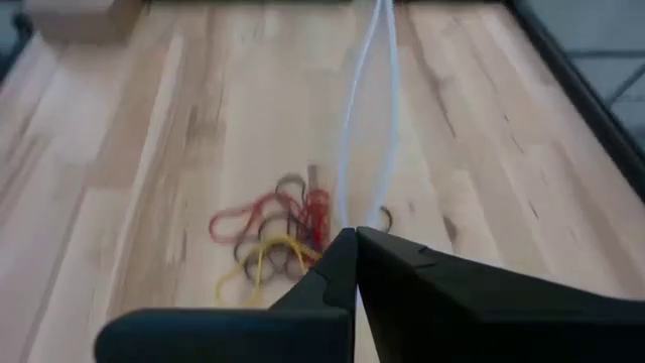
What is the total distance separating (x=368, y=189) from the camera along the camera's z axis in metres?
0.340

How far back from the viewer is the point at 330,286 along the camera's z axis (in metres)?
0.066

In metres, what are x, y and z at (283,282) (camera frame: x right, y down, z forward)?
(-0.035, 0.086, 0.283)

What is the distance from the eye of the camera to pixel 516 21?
1.735 feet

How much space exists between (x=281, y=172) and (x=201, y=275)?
0.416 ft

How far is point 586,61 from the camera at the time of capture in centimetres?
167.9

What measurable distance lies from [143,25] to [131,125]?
0.650 ft

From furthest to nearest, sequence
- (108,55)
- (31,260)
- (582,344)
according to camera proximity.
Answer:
(108,55), (31,260), (582,344)

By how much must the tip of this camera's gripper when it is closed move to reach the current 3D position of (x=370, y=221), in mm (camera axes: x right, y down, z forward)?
(35, 18, 210)

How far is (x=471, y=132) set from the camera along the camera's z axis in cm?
39.1

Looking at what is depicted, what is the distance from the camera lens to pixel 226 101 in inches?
15.63

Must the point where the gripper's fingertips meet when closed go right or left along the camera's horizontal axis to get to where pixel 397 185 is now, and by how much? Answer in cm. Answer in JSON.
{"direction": "right", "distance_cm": 6.7}

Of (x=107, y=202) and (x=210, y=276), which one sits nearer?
(x=210, y=276)

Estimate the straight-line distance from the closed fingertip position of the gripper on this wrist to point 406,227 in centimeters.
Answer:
22.2

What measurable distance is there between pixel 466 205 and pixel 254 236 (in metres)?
0.216

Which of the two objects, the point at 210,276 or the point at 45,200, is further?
the point at 45,200

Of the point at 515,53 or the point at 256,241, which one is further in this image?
the point at 515,53

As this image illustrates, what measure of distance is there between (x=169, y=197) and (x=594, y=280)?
41.1 centimetres

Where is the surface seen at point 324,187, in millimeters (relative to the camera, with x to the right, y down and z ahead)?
(0, 4, 338)

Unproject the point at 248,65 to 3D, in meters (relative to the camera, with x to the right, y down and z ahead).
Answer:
(-0.101, -0.159, 0.435)

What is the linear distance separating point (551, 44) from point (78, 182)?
0.633 metres

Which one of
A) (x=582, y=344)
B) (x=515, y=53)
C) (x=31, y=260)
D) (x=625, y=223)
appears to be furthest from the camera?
(x=515, y=53)

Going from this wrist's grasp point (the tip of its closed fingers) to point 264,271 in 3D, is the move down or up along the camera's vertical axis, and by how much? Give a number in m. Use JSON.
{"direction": "down", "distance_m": 0.059}

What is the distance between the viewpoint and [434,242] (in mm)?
311

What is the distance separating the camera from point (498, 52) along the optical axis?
481 millimetres

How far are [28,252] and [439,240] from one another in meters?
0.372

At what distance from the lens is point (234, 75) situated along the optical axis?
42.3 centimetres
